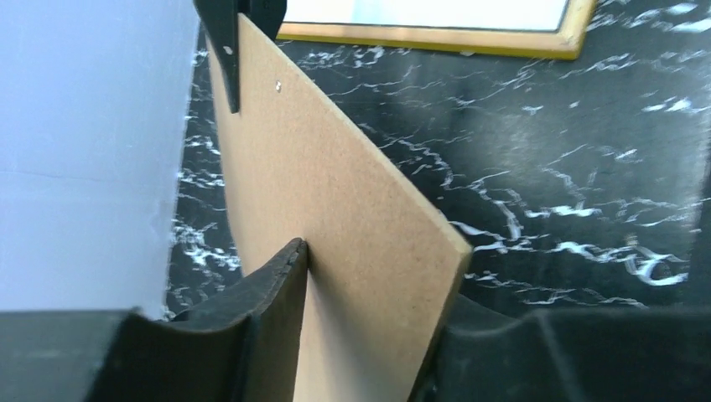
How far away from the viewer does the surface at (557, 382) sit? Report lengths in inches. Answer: 1.2 inches.
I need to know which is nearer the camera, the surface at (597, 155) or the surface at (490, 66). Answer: The surface at (597, 155).
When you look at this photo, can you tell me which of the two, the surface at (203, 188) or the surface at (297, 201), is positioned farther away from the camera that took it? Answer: The surface at (203, 188).
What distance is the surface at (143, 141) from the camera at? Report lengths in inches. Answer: 24.0 inches.
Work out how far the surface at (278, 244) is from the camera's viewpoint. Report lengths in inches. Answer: 7.7 inches.
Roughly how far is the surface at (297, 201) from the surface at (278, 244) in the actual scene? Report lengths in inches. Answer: 2.0 inches.
